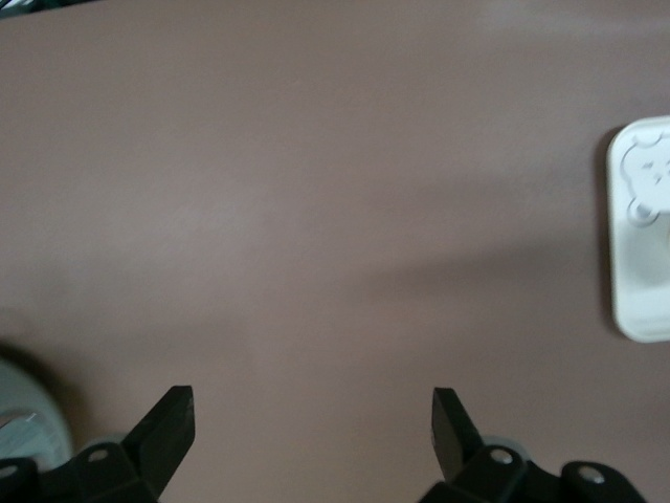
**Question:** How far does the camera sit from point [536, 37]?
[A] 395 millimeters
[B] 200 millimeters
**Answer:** [A]

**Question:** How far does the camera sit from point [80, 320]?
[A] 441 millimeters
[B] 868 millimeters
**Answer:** [A]

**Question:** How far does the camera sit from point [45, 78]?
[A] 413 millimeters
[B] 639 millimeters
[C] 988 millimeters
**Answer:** [A]

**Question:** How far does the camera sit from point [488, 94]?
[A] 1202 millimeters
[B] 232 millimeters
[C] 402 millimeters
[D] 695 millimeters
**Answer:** [C]

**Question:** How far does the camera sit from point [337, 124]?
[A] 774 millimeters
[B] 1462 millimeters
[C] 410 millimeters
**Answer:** [C]

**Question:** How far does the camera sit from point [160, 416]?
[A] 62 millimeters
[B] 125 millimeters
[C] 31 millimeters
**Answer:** [B]

